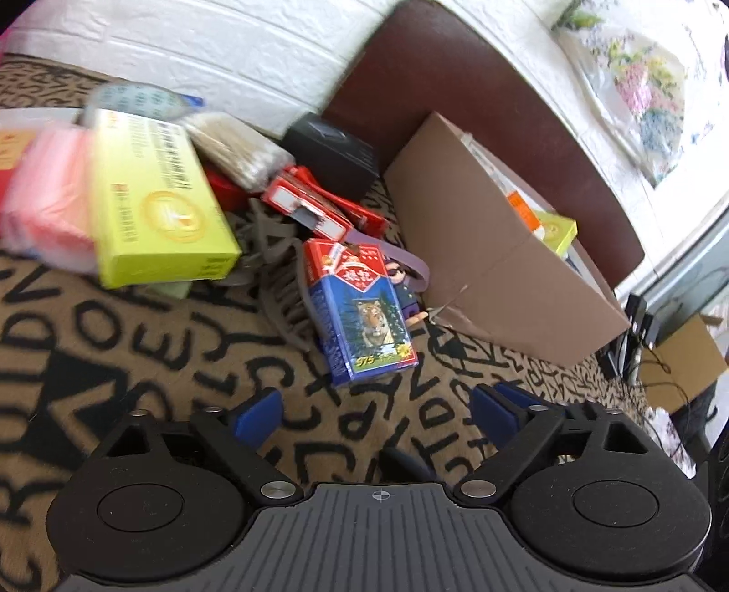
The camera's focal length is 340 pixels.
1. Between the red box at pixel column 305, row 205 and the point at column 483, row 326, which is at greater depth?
the point at column 483, row 326
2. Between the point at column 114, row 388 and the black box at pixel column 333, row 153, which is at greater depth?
the black box at pixel column 333, row 153
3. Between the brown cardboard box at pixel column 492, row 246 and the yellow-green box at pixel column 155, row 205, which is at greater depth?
the brown cardboard box
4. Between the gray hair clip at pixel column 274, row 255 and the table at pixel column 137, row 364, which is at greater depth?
the gray hair clip
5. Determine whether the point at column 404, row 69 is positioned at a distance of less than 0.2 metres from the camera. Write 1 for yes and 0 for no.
0
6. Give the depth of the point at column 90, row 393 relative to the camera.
I'd say 0.103 metres.
